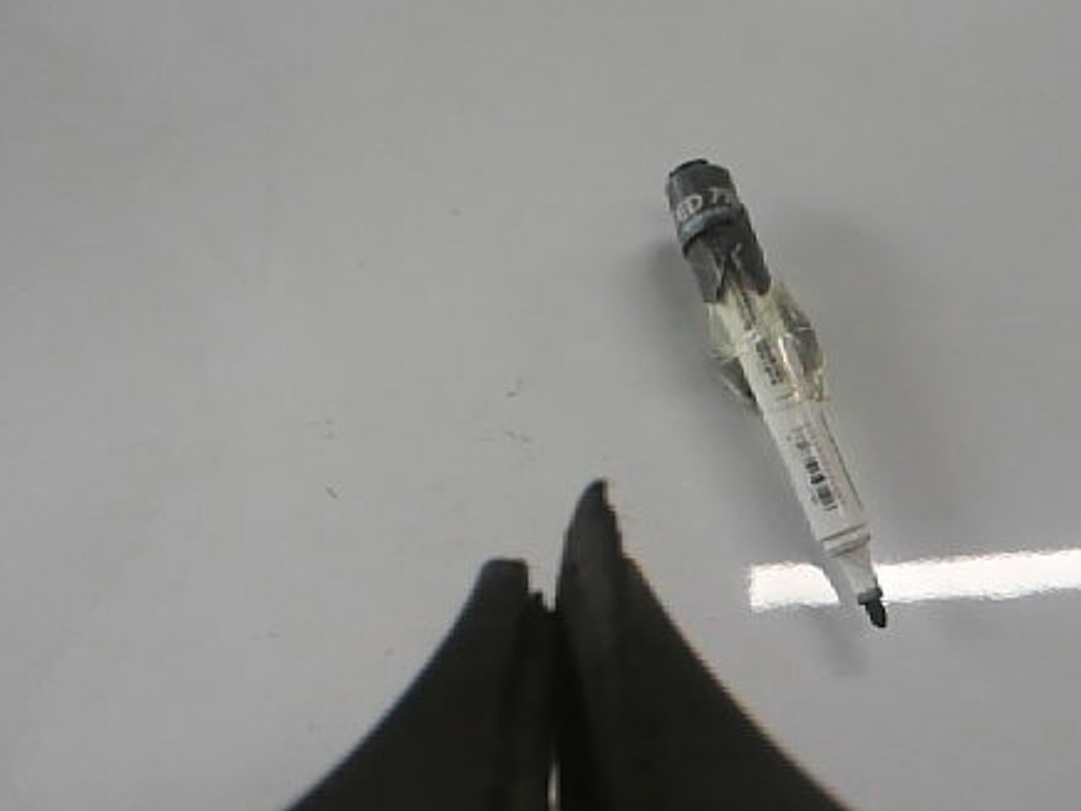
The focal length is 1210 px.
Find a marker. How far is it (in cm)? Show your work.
Location: (764, 341)
Endpoints: (675, 168), (871, 561)
Apparent size = √((871 - 675)² + (561 - 168)²) = 439 px
Real size ≈ 12.0 cm
Distance from the camera = focal length × real size / apparent size = 1210 × 12.0 / 439 = 33.1 cm
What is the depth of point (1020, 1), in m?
0.378
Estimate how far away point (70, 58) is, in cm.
39.9
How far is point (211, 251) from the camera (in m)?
0.379
